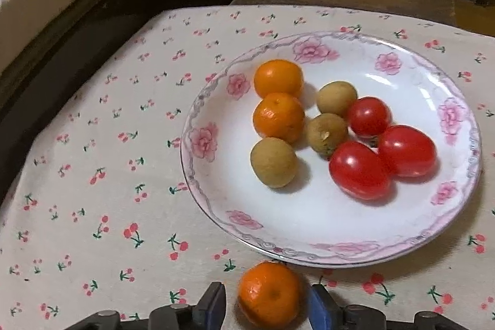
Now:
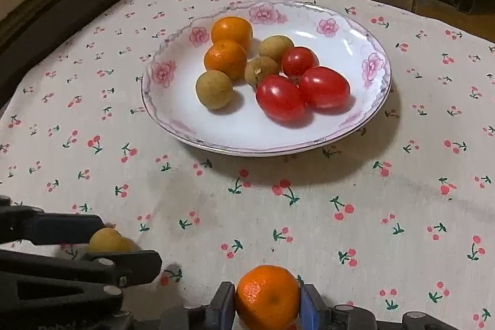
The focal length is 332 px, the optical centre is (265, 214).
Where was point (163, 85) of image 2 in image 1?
[207, 158]
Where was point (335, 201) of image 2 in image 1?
[432, 293]
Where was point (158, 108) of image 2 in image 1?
[210, 199]
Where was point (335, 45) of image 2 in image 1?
[400, 85]
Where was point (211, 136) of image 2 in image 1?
[284, 230]
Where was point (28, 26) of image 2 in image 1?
[27, 84]
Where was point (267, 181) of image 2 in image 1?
[356, 277]
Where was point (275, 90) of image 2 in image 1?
[351, 161]
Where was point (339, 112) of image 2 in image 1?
[425, 179]
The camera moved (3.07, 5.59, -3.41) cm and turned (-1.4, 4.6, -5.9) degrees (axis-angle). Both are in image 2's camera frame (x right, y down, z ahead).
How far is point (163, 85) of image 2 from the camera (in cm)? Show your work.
In image 1: (207, 158)
Lens distortion: too large to triangulate
Estimated depth ~ 23.5 cm
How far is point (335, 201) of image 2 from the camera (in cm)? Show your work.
In image 1: (432, 293)
Lens distortion: too large to triangulate
Estimated depth ~ 20.5 cm
